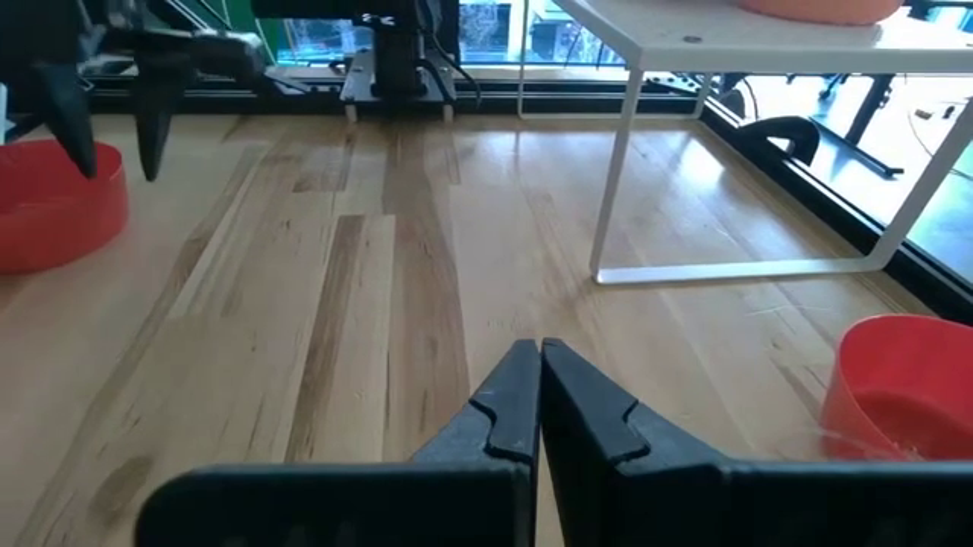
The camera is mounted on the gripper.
How far forward, along the gripper's axis, is the red mini bowl seen at (63, 210) from the tips of the jaws? Answer: 20.8 cm
how much to nudge the hand left or right for the red mini bowl seen at (63, 210) Answer: left: 28.5 cm
